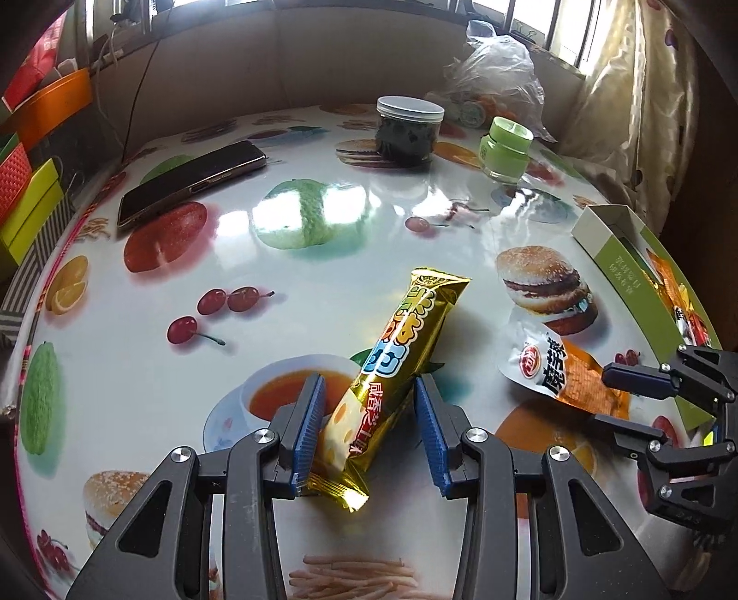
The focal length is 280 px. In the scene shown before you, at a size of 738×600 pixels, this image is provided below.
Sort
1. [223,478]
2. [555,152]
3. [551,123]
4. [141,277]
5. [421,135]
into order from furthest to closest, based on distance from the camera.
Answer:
[555,152] > [551,123] > [421,135] > [141,277] > [223,478]

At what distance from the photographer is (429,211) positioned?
0.214 meters

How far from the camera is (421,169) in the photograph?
10.15 inches

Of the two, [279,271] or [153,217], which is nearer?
[279,271]

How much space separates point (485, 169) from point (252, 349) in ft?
0.960

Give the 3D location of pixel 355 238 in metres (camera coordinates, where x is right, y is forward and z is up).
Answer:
(-0.008, 0.188, 0.048)

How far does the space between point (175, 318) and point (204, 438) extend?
2.96 inches

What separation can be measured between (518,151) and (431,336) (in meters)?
0.247

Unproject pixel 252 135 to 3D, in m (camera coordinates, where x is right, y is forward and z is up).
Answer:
(-0.148, 0.297, 0.226)

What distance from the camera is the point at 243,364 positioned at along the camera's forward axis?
13.2 cm

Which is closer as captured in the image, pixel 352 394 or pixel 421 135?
pixel 352 394

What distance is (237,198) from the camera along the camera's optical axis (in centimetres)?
20.9

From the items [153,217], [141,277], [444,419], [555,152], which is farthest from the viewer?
[555,152]

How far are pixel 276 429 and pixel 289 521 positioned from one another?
0.172ft

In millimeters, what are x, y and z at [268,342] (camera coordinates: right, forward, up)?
(-51, 140, -17)

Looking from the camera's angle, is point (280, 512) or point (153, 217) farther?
point (153, 217)

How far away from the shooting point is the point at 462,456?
0.240 ft

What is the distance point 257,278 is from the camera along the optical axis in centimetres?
16.3

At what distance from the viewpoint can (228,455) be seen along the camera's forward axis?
0.071 meters

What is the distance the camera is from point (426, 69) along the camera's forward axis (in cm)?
38.6

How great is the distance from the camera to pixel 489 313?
0.161 metres

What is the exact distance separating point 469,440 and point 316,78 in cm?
53.9

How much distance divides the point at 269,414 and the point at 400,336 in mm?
70
